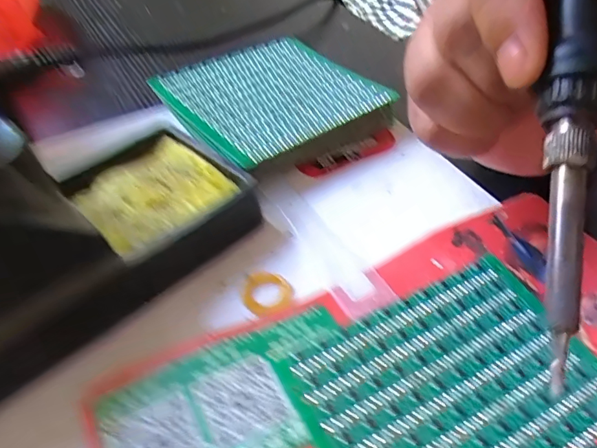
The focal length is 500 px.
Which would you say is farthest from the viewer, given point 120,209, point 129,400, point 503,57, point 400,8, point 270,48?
point 400,8

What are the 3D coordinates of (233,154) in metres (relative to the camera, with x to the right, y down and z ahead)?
(-0.029, -0.031, 0.228)

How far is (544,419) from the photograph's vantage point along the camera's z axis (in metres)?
0.144

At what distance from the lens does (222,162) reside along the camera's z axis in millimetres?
223

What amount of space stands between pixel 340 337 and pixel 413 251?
0.052m

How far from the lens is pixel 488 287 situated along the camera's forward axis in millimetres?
178

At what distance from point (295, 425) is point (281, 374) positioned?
0.053ft

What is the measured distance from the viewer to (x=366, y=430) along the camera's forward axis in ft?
0.472

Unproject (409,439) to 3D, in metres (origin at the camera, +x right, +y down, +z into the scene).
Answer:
(0.032, 0.063, 0.142)

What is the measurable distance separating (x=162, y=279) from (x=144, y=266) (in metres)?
0.012

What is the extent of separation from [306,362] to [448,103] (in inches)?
3.71

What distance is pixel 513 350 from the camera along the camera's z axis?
0.527 feet

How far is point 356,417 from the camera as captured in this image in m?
0.147

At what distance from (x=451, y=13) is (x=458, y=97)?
25 mm

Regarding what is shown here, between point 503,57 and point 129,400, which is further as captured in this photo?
point 129,400

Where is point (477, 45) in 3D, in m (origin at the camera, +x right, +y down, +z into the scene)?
(0.051, -0.051, 0.138)

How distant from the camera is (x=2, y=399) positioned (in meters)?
0.169

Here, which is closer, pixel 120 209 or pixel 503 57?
pixel 503 57

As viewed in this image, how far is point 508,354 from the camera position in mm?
160

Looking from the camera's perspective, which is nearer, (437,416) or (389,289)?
(437,416)

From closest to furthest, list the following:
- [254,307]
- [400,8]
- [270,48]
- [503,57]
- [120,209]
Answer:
[503,57] → [254,307] → [120,209] → [270,48] → [400,8]

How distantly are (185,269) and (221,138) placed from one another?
0.068 meters

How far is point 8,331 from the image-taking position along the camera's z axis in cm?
16.3
